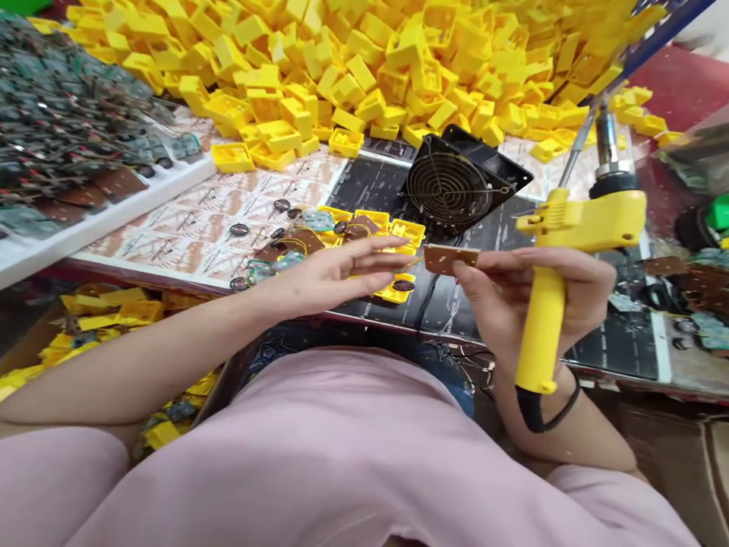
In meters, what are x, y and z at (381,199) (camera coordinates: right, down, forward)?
(0.025, -0.142, 0.346)

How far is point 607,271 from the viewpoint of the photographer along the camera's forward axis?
0.370 ft

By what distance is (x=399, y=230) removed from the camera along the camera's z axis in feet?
1.015

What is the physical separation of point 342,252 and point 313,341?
0.989ft

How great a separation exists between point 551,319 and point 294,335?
15.27 inches

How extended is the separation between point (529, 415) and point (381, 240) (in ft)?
0.577

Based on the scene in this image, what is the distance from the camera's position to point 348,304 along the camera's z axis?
283mm

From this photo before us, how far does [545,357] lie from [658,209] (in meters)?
0.541

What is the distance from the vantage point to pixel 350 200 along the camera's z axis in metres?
0.338

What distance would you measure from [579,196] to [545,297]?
42.6 centimetres

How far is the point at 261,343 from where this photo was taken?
442 mm

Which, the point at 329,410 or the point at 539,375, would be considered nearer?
the point at 539,375

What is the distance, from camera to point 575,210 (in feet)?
0.404

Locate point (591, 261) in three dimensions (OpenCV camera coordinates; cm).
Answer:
(11.2, -0.8, 11.4)

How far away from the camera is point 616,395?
2.096 feet

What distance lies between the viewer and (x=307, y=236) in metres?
0.272

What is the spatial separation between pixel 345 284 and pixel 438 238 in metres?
0.209

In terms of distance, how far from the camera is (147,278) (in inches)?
10.92

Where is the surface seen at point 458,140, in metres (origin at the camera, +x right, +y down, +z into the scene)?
(0.101, -0.190, 0.253)
